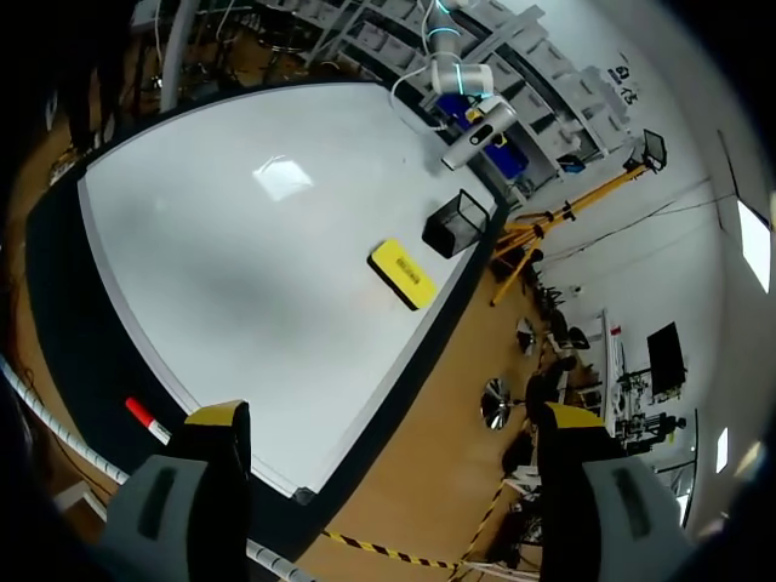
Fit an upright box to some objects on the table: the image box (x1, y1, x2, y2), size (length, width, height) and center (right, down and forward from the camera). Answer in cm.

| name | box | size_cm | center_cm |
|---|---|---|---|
| yellow whiteboard eraser | [367, 239, 436, 310] | [11.0, 5.6, 2.8] | [1.9, -1.9, 38.0] |

